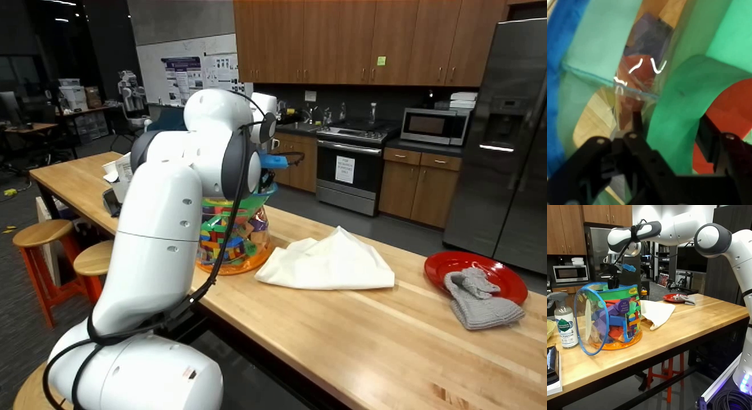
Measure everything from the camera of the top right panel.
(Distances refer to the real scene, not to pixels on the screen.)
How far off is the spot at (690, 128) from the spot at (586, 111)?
~25.4 cm
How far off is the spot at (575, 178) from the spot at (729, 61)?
~8.6 cm
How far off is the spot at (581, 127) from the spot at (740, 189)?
~33.6 cm
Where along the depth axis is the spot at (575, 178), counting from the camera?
8.6 cm from the camera.
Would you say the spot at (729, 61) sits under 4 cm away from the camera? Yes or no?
No.
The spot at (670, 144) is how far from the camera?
15.4 cm, roughly.
